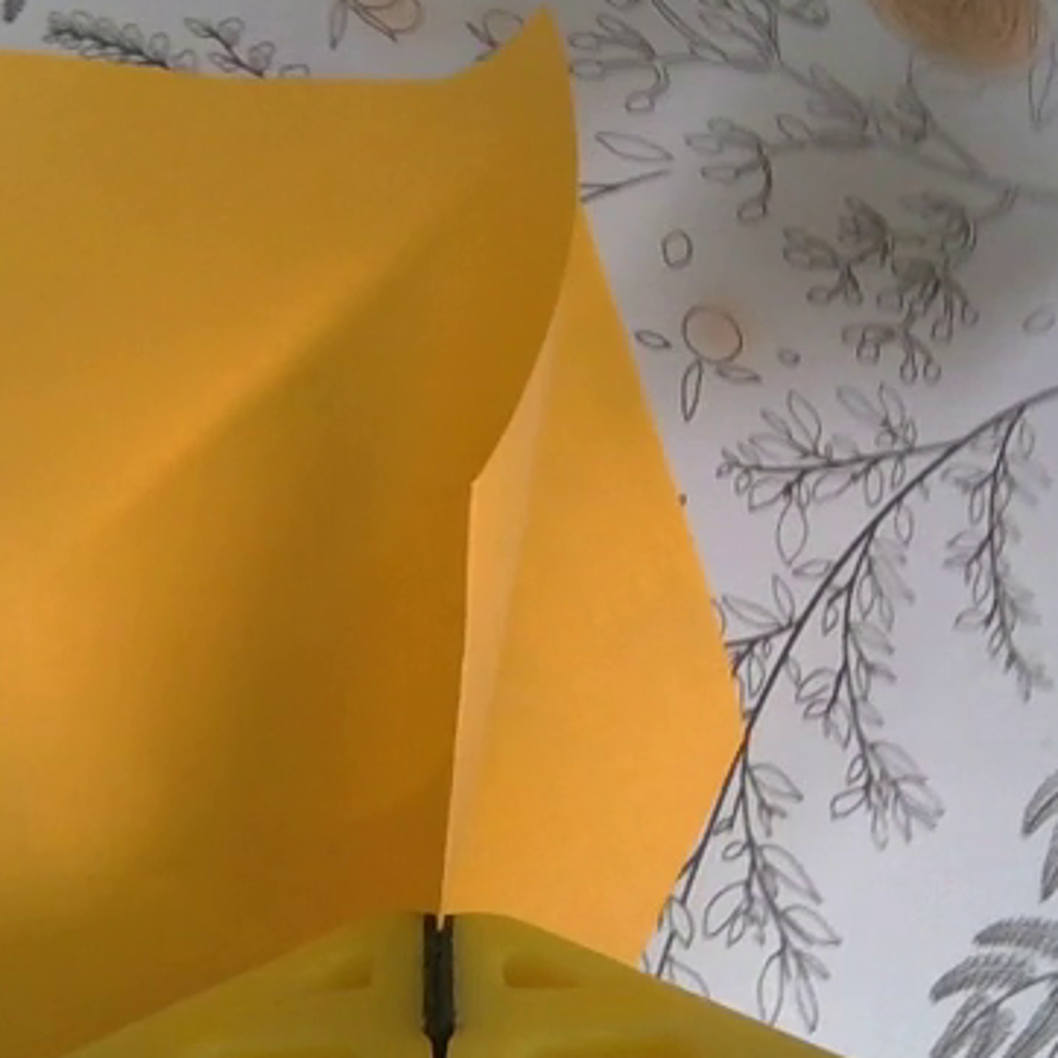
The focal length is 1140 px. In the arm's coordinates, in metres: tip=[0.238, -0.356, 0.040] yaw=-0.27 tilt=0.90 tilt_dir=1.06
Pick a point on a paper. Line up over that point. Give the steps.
Paper: at (273, 545)
Spot straight below the gripper: (371, 985)
Gap right in the picture ≈ -0.013 m
Gap up in the picture ≈ 0.046 m
Picture right, in the arm's axes = (cos(yaw), sin(yaw)) = (cos(-0.27), sin(-0.27)) = (0.964, -0.267)
Picture up, in the arm's axes = (-sin(yaw), cos(yaw)) = (0.267, 0.964)
Move = gap right × picture right + gap up × picture up = -0.013 × (0.964, -0.267) + 0.046 × (0.267, 0.964) = (0.000, 0.048) m
Goal = tip + move = (0.238, -0.356) + (0.000, 0.048) = (0.238, -0.308) m
Distance to move = √(0.000² + 0.048²) = 0.048 m
Lined up to begin with (within 0.02 m)? 0.048 ≥ 0.02, so no
